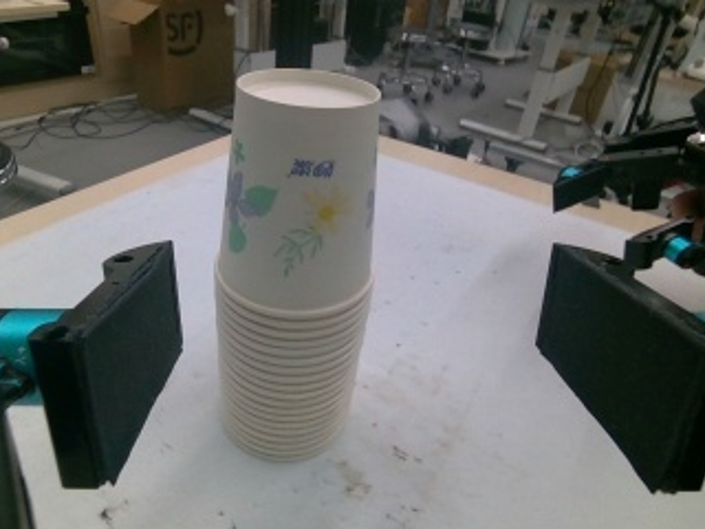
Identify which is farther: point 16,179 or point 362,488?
point 16,179

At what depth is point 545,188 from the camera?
0.627 m

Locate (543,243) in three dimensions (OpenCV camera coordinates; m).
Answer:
(0.182, -0.020, 0.472)

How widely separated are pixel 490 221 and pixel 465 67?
3.803 meters

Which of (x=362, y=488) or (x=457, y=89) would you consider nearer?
(x=362, y=488)

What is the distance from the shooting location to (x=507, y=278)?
41.2cm

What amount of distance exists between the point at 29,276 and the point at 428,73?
385.9 centimetres

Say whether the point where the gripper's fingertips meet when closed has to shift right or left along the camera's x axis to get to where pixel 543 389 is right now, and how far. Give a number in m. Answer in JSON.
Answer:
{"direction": "right", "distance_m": 0.119}

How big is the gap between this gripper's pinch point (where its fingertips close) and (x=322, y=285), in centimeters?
7.4

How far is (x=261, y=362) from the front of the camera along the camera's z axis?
206 mm

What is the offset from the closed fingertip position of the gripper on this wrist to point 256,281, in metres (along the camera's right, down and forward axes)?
(-0.039, -0.001, 0.072)

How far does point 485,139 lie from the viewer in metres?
2.659

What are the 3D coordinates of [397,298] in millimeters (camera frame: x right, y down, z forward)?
(34, 26, 370)

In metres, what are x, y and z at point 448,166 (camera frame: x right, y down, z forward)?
(0.126, -0.131, 0.647)

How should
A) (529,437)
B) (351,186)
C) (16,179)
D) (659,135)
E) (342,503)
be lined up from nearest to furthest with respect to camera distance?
(351,186) → (342,503) → (529,437) → (659,135) → (16,179)

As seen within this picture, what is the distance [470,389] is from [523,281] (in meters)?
0.144

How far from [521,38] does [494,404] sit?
4.760 metres

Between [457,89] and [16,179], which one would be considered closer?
[16,179]

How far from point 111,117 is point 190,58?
507mm

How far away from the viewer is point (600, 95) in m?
3.086

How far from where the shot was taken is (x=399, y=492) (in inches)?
9.39

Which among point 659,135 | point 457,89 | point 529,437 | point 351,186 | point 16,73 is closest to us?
point 351,186

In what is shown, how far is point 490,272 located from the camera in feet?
1.363

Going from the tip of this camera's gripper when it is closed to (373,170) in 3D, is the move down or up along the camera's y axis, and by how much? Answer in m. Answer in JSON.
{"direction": "up", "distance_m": 0.043}

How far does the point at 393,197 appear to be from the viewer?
51.4 centimetres

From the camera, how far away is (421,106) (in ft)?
10.080

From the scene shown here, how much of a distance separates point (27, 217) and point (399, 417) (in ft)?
1.282
